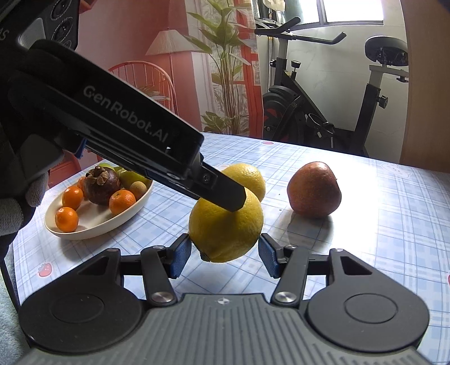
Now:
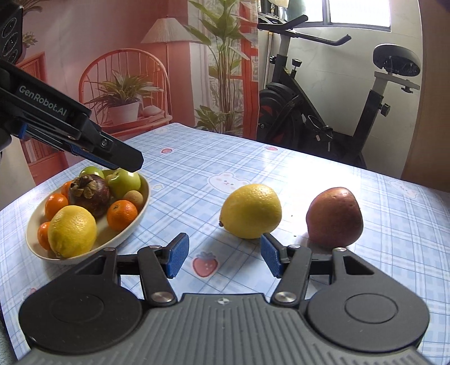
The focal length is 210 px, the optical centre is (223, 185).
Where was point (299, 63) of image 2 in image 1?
[298, 64]
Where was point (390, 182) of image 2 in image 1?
[382, 165]
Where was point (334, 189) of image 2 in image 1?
[311, 163]
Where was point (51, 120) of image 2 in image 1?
moved
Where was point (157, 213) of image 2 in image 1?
[160, 198]
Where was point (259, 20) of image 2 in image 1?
[257, 25]
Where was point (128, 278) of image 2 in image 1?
[132, 247]
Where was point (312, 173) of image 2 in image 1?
[303, 160]
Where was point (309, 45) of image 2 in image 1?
[308, 47]
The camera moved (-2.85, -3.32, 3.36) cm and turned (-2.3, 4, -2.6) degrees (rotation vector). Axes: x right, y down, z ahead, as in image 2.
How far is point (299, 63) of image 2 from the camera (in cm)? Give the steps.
Match in image 1: (298, 64)
Lens distortion: too large to triangulate
Depth by eye: about 89.9 cm
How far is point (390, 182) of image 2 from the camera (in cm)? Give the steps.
Match in image 1: (382, 165)
Lens distortion: too large to triangulate
Depth by eye: about 29.9 cm
